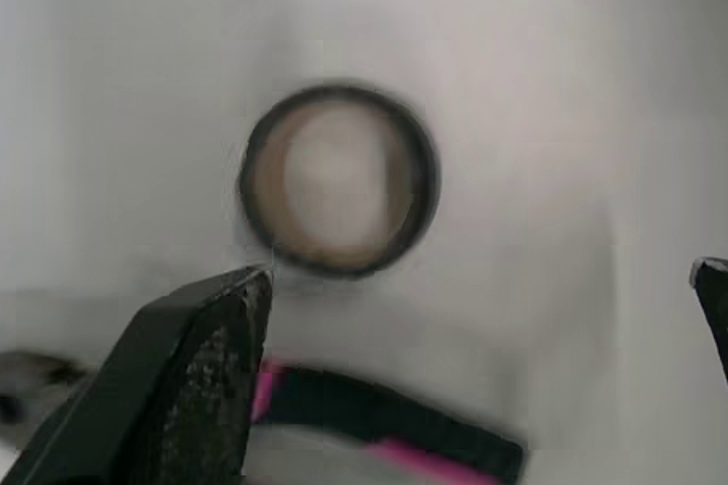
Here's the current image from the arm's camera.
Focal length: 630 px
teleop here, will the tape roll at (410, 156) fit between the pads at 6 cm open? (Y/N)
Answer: Y
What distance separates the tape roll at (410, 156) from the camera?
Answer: Depth: 12.5 cm.
